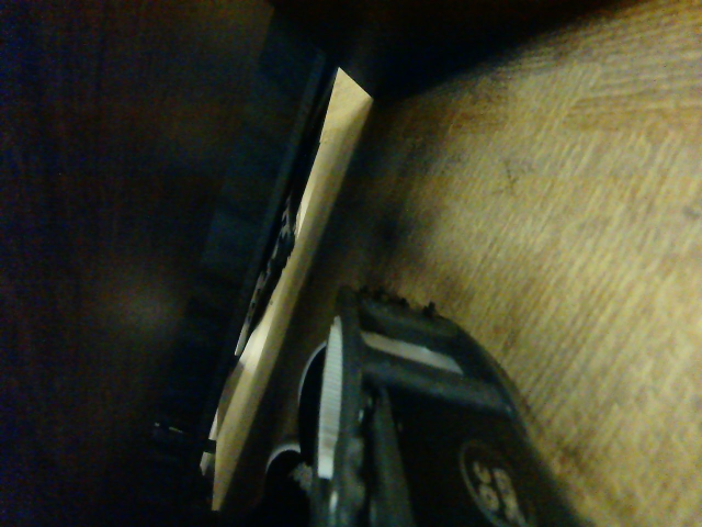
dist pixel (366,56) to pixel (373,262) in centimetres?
12.7 cm

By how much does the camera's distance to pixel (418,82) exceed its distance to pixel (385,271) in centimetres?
3.6 cm

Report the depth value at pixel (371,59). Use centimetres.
20.2 cm

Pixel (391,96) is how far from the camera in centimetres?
22.2 cm

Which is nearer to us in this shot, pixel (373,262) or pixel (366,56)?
pixel (373,262)

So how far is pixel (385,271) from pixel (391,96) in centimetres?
13.1 cm

